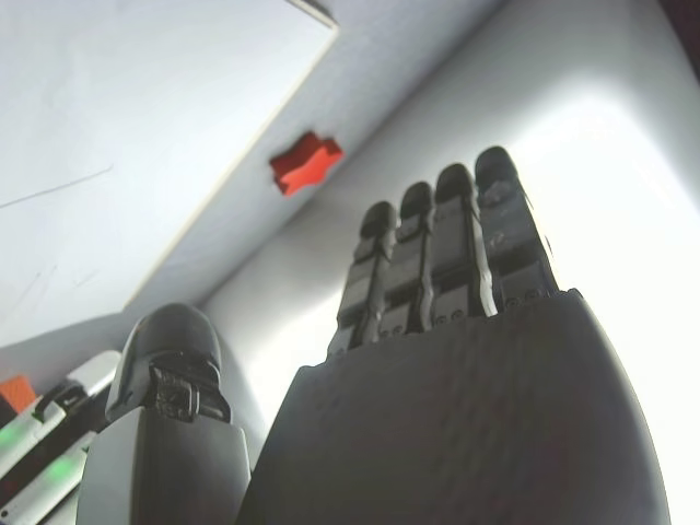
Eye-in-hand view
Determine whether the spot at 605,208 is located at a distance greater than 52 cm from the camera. no
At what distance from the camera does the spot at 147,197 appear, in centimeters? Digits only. 20.4
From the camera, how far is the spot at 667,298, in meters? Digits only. 0.296
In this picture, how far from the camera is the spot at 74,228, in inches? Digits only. 7.3
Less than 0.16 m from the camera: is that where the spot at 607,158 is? no
